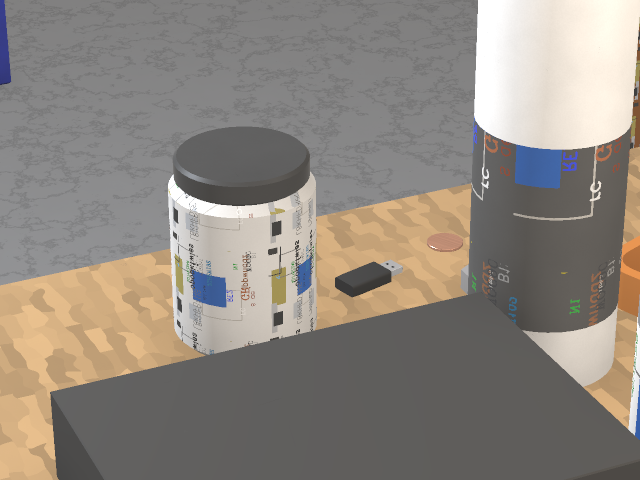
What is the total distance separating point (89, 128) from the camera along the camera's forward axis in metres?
3.395

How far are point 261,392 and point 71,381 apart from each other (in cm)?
16.2

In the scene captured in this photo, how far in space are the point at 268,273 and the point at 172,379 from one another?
0.380 ft

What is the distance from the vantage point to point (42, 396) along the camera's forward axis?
113.9 centimetres

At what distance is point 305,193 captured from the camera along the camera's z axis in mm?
1141

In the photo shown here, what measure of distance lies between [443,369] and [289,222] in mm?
138

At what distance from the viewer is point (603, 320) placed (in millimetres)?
1134

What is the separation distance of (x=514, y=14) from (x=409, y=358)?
0.633ft

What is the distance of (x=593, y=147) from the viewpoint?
107.1 centimetres

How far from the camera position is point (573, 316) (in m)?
1.119

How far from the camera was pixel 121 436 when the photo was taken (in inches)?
39.44

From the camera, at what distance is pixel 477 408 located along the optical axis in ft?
3.358

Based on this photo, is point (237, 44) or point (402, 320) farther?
point (237, 44)

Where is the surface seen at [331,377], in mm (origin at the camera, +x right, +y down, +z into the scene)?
(6, 73, 1051)

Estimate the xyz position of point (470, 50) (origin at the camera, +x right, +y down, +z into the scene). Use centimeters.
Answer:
(28.2, -35.5, 369.8)

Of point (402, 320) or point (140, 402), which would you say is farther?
point (402, 320)

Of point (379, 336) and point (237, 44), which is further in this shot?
point (237, 44)

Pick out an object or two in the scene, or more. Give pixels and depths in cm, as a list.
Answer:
- plug [367, 277]: 124.5 cm
